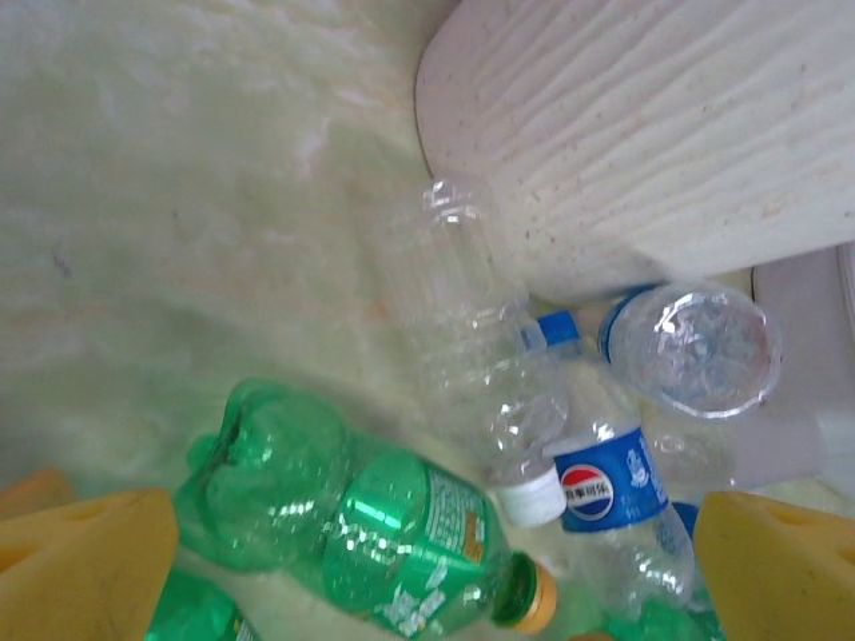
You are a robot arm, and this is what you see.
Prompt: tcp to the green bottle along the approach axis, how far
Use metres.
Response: Roughly 0.047 metres

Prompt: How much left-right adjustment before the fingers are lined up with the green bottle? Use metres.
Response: Left: 0.023 metres

